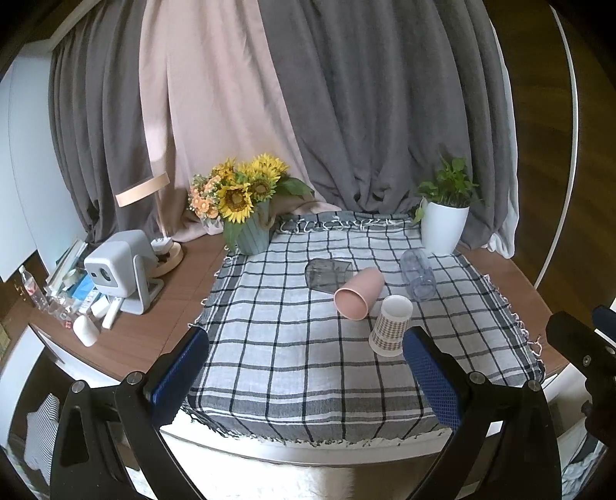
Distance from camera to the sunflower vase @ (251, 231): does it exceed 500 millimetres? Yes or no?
yes

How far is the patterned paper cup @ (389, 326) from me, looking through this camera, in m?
about 0.343 metres

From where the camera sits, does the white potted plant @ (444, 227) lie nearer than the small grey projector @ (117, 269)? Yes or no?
no

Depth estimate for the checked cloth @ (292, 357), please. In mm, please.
about 393 millimetres

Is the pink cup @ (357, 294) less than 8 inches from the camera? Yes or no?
no

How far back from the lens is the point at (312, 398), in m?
about 0.325 metres

